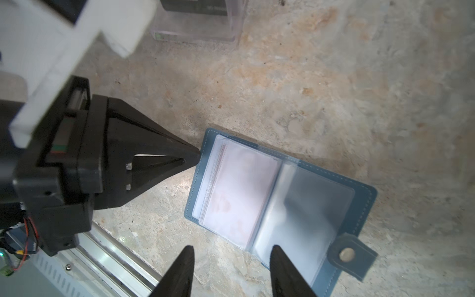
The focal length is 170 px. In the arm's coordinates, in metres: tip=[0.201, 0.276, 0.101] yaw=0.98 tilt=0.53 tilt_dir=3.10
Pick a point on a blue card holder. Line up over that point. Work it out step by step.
Blue card holder: at (309, 214)
Where the gripper would land: (250, 209)
Error right in the picture ≈ 0.055 m
Error up in the picture ≈ 0.003 m
Picture right, in the arm's axes = (cos(yaw), sin(yaw)) = (cos(0.98), sin(0.98)) = (0.557, 0.830)
Picture up, in the arm's axes = (-sin(yaw), cos(yaw)) = (-0.830, 0.557)
Move = error right · picture right + error up · picture up = 0.055 · (0.557, 0.830) + 0.003 · (-0.830, 0.557) = (0.028, 0.047) m
Goal = tip + move = (0.201, 0.276) + (0.028, 0.047) = (0.229, 0.323) m
Length of the move = √(0.028² + 0.047²) = 0.055 m
Lined up already (within 0.02 m)? 0.055 ≥ 0.02, so no
